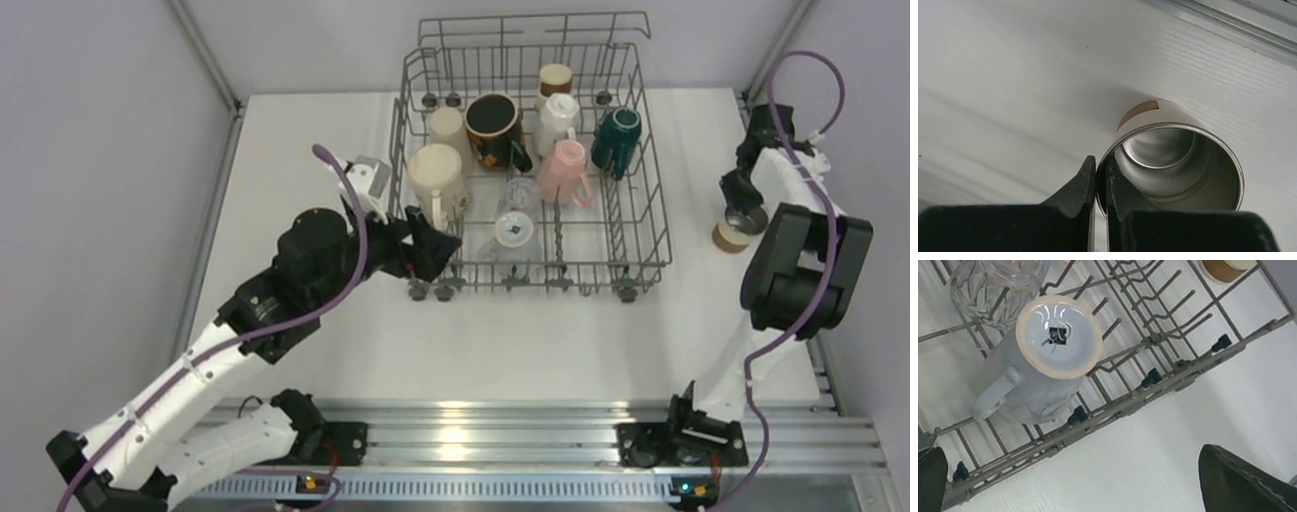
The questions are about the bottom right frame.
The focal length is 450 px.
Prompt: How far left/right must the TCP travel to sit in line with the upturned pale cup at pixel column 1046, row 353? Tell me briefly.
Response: 1.8 cm left.

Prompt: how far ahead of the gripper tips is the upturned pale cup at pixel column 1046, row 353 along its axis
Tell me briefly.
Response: Roughly 15.5 cm ahead of the tips.

